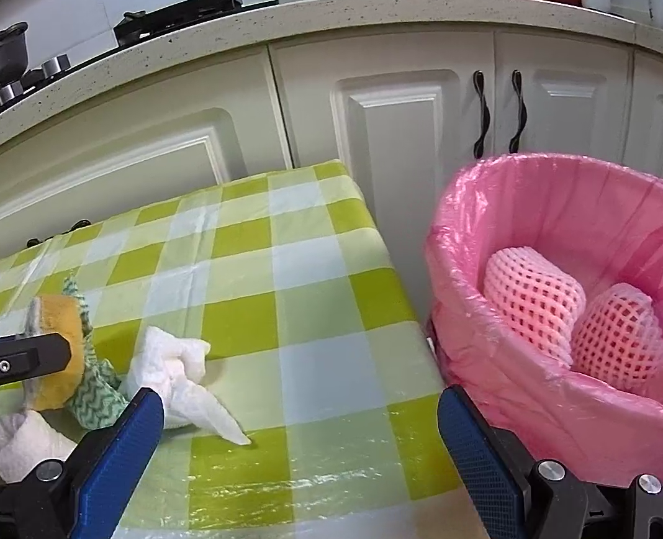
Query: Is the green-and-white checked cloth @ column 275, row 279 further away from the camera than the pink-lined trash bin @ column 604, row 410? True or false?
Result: true
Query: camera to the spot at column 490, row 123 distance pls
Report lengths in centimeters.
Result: 49.1
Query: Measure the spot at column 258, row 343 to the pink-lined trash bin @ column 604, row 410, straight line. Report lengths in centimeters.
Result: 20.7
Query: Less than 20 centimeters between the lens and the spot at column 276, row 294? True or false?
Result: false
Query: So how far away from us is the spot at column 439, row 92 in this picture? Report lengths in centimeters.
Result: 45.8
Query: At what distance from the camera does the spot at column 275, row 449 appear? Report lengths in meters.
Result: 0.188
